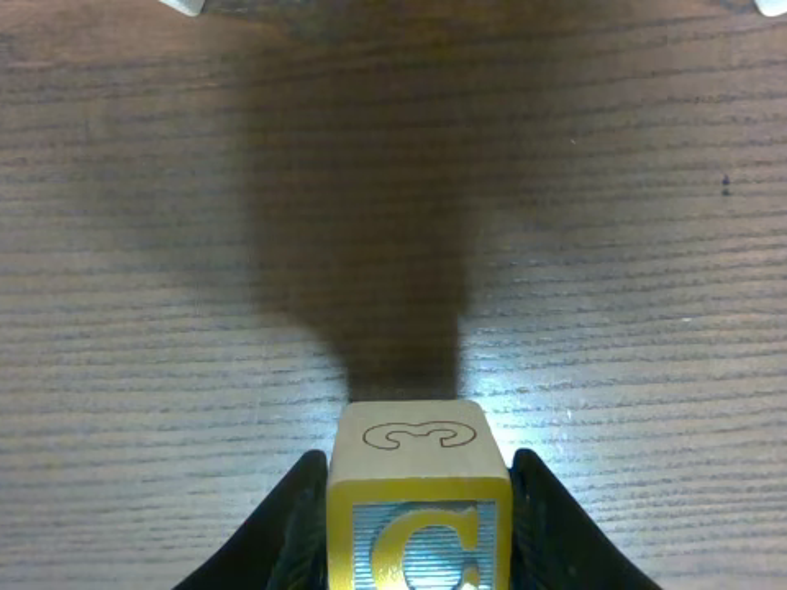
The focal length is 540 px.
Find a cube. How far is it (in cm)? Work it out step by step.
Pixel: (417, 515)
Edges: (327, 495), (510, 495)
Size in the image = 510 - 327 = 183 px
Actual size ~ 2.7 cm
Distance from the camera = focal length * actual size / size in the image = 540 * 2.7 / 183 = 8.0 cm
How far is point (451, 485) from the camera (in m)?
0.078
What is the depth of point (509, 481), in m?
0.080
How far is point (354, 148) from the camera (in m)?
0.115
